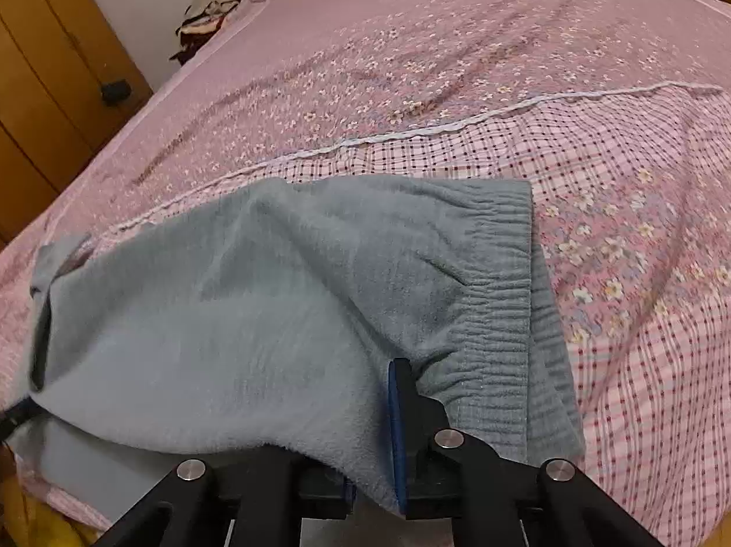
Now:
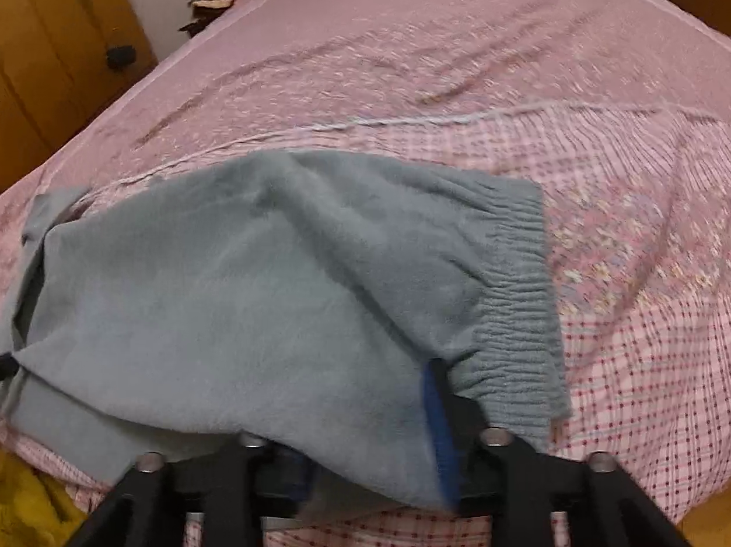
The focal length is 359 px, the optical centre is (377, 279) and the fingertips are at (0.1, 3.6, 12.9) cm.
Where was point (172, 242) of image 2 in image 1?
[170, 279]
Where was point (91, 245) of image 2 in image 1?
[95, 291]
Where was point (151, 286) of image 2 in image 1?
[154, 321]
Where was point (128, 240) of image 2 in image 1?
[128, 282]
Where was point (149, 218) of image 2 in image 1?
[146, 259]
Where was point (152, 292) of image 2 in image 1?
[155, 327]
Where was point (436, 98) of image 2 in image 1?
[423, 107]
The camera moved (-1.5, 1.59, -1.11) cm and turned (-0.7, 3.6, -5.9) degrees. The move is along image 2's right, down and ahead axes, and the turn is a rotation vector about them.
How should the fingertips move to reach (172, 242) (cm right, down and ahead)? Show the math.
In image 1: (170, 279)
Lens distortion: too large to triangulate
Depth by eye ≈ 17.7 cm
Right of the camera ≈ -11.5 cm
Down from the camera ≈ -2.1 cm
Offset = (right, down, depth) - fingertips = (-11.5, -2.1, 17.7) - (0.1, 3.6, 12.9) = (-11.6, -5.7, 4.8) cm
Between the fingers? no
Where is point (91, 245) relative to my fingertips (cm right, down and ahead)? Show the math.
In image 1: (95, 291)
Lens distortion: too large to triangulate
Depth by eye ≈ 19.6 cm
Right of the camera ≈ -20.5 cm
Down from the camera ≈ -2.4 cm
Offset = (right, down, depth) - fingertips = (-20.5, -2.4, 19.6) - (0.1, 3.6, 12.9) = (-20.6, -6.0, 6.7) cm
Between the fingers? no
